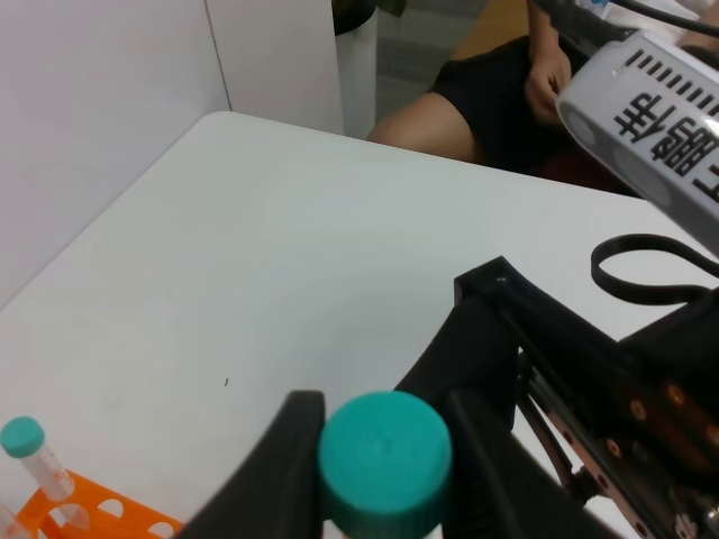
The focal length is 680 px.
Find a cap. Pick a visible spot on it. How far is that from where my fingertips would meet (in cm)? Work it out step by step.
Where the fingertips would meet: pixel (385, 439), depth ≈ 12.4 cm
Cap: pixel (384, 450), depth ≈ 9.9 cm
Forward = object depth − fingertip depth = 9.9 − 12.4 = -2.5 cm
Right of the fingertips ≈ -0.1 cm
Down from the fingertips ≈ -0.4 cm
Distance = √(forward² + right² + down²) = √((-2.5)² + (-0.1)² + (-0.4)²) = 2.5 cm
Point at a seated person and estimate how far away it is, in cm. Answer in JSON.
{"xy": [494, 79], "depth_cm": 98.3}
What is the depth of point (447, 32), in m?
2.336
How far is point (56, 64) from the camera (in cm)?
55.2
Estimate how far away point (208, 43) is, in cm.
73.7
